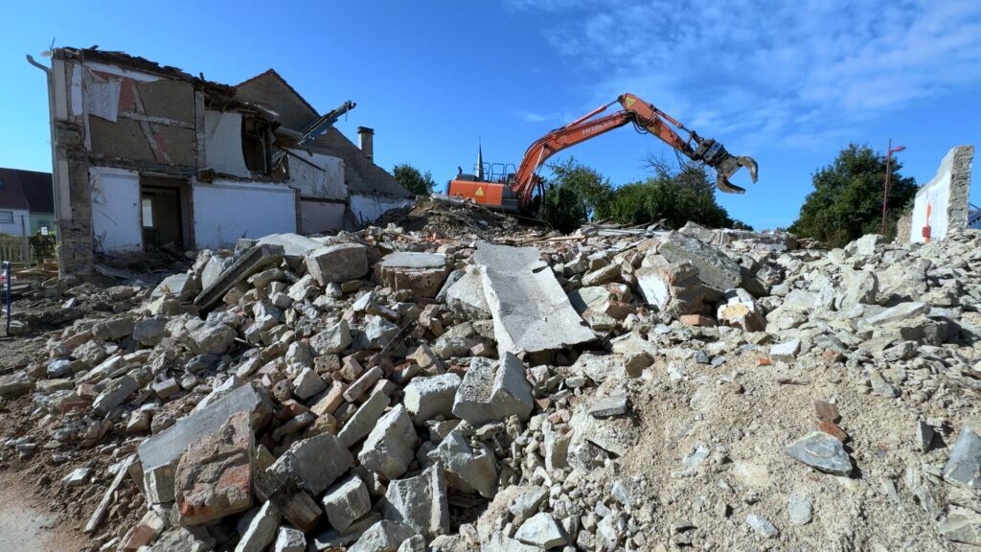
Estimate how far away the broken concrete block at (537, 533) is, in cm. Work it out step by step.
Opposite edges: (514, 535), (565, 535)
Actual size ≈ 24.6 cm
Size in pixels = 565 - 514 = 51 px
Focal length ≈ 500 px
Depth = focal length · actual size / size in pixels = 500 · 24.6 / 51 = 241.2 cm
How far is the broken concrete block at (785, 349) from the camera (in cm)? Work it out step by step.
Opposite edges: (768, 354), (801, 343)
Actual size ≈ 22.2 cm
Size in pixels = √((801 - 768)² + (354 - 343)²) = 35 px
Depth = focal length · actual size / size in pixels = 500 · 22.2 / 35 = 317.1 cm
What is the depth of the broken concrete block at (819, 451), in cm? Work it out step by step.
Opposite edges: (787, 445), (852, 472)
Actual size ≈ 34.0 cm
Size in pixels = √((852 - 787)² + (472 - 445)²) = 70 px
Depth = focal length · actual size / size in pixels = 500 · 34.0 / 70 = 242.9 cm
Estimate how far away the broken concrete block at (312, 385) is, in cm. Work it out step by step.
Opposite edges: (296, 397), (318, 374)
Actual size ≈ 24.4 cm
Size in pixels = √((318 - 296)² + (397 - 374)²) = 32 px
Depth = focal length · actual size / size in pixels = 500 · 24.4 / 32 = 381.2 cm
